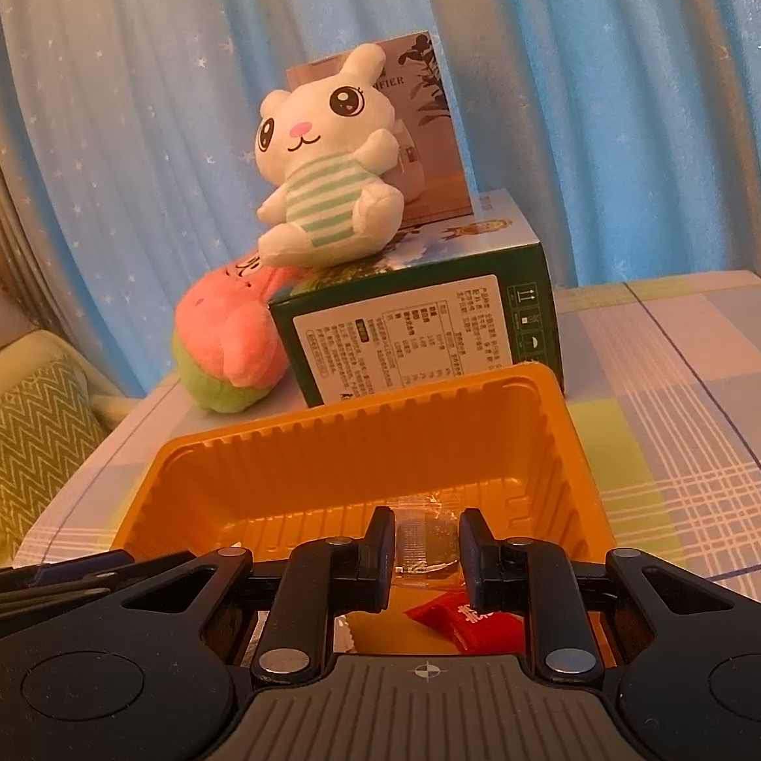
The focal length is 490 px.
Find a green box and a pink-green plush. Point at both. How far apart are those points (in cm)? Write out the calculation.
Green box: at (458, 297), depth ~ 33.0 cm
Pink-green plush: at (230, 356), depth ~ 40.4 cm
Offset across the image ~ 19.6 cm
Depth offset = 40.4 - 33.0 = 7.4 cm
Distance = sqrt(offset across the image**2 + depth offset**2) = sqrt(19.6**2 + 7.4**2) = 21.0 cm
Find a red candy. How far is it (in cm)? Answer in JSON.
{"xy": [477, 633], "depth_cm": 19.5}
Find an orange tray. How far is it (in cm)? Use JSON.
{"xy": [491, 441], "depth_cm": 29.3}
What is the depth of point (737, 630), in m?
0.056
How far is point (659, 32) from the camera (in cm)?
40.2
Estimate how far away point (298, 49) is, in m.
0.559
